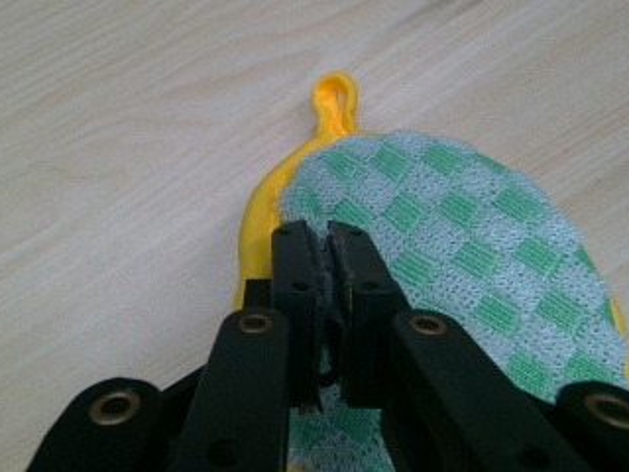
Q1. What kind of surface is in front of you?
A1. A light wood-grain surface

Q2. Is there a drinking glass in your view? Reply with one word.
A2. No

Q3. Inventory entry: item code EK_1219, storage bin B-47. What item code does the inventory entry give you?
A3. The item code is EK_1219.

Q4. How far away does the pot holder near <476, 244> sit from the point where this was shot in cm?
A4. 12.2

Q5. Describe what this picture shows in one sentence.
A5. Your black gripper is over a rounded pad with a green and pale grey checkered face, yellow edging and a yellow hanging loop, lying on a light wood-grain surface.

